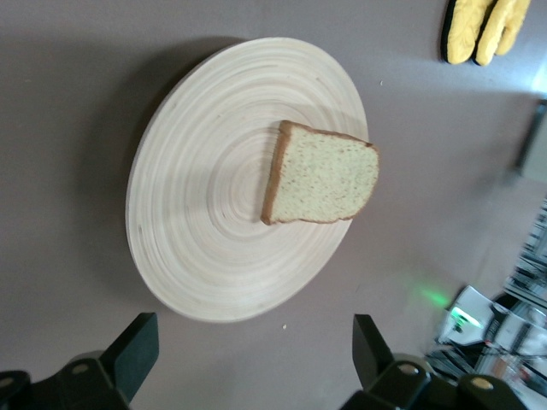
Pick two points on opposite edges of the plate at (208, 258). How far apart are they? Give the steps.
Physical size ≈ 29.5 cm
Opposite edges: (214, 321), (274, 37)
Size in the image = √((274 − 214)² + (321 − 37)²) = 290 px
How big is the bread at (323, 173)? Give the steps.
Physical size ≈ 11.0 cm
Opposite edges: (313, 221), (333, 131)
Size in the image = √((333 − 313)² + (221 − 131)²) = 92 px
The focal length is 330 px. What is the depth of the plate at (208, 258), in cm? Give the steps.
Depth = focal length × physical size / size in the image = 330 × 29.5 / 290 = 33.6 cm
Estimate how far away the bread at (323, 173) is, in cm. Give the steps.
Depth = focal length × physical size / size in the image = 330 × 11.0 / 92 = 39.5 cm
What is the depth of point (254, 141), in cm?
34.1
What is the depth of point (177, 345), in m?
0.399
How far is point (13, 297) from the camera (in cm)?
26.4
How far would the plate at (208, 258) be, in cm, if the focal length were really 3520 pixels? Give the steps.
Depth = focal length × physical size / size in the image = 3520 × 29.5 / 290 = 358.1 cm
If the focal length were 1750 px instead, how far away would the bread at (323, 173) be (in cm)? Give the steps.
Depth = focal length × physical size / size in the image = 1750 × 11.0 / 92 = 209.2 cm
